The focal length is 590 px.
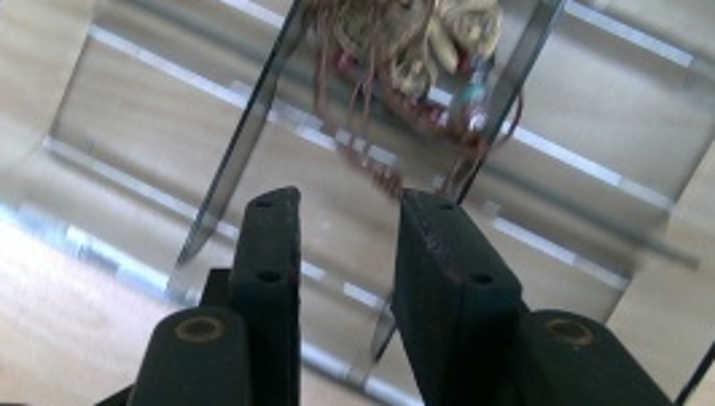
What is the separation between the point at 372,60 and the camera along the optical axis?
0.163 m

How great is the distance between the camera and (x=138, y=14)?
0.173 meters

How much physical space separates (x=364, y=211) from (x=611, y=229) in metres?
0.072

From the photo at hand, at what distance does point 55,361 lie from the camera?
0.605 ft

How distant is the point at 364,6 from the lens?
0.161 m

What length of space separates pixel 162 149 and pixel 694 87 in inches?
6.11

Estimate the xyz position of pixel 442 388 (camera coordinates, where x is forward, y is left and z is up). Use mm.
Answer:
(79, -11, -25)

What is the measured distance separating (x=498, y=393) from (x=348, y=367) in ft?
0.363

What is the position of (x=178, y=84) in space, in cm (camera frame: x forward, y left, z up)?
(17.5, 5.5, 3.6)

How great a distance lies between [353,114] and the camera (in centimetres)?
17.4

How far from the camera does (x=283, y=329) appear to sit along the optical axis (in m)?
0.075

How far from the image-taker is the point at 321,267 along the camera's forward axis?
7.08 inches

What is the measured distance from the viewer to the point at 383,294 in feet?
0.592

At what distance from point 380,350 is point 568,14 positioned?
0.112 m

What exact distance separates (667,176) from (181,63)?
146 millimetres

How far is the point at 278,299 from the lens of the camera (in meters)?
0.074

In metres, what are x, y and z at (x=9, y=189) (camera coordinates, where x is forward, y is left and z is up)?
(0.179, 0.113, 0.004)

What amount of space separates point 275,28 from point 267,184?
0.046 m
